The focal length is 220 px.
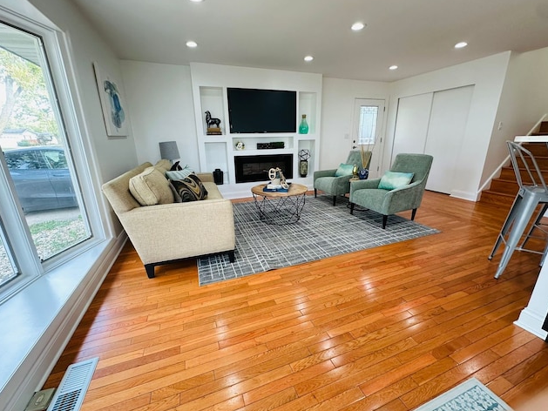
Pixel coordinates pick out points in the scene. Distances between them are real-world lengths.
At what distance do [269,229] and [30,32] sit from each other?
107 inches

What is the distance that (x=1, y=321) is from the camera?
1210 mm

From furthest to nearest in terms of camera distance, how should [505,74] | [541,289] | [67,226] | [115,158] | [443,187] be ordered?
1. [443,187]
2. [505,74]
3. [115,158]
4. [67,226]
5. [541,289]

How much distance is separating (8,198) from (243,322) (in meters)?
1.72

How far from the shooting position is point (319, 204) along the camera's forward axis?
3.95 metres

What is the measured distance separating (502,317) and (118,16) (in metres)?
4.28

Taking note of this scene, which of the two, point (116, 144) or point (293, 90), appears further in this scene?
point (293, 90)

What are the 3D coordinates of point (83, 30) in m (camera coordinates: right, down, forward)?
(-1.95, -1.80, 2.26)

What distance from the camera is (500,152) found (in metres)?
4.01

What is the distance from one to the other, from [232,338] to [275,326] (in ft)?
0.92

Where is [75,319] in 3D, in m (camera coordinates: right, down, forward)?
(-1.32, 0.76, 1.47)

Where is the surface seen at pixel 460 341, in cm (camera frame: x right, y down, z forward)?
(110, 80, 131)

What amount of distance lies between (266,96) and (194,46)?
1.56 meters

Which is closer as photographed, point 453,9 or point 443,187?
point 453,9

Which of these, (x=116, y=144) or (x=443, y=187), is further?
(x=443, y=187)

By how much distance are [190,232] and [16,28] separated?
74.8 inches

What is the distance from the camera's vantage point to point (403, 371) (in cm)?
115

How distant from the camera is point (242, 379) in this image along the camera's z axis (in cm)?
113

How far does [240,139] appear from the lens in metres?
4.61

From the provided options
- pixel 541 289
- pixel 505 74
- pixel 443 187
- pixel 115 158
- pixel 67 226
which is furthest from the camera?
pixel 443 187

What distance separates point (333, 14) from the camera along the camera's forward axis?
2.32 meters

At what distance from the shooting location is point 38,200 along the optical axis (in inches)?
66.4

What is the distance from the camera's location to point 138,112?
3938 millimetres
